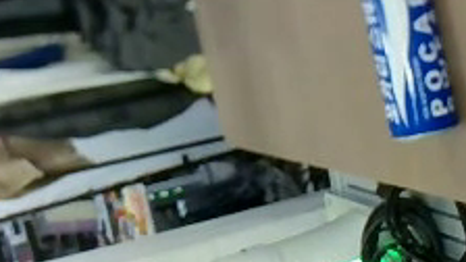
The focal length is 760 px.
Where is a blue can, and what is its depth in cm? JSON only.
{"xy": [408, 44], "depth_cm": 54.2}
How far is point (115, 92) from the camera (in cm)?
184.0
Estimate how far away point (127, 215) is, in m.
2.581
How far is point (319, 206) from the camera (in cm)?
231.5
